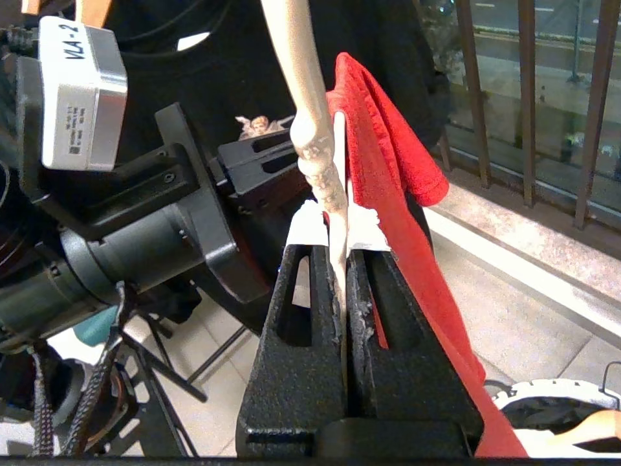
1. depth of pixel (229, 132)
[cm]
52.8 cm
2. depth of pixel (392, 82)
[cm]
58.7 cm
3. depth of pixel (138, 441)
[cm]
52.2 cm
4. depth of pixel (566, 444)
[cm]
79.4 cm
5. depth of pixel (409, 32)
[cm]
55.7 cm
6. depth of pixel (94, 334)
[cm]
116.8 cm
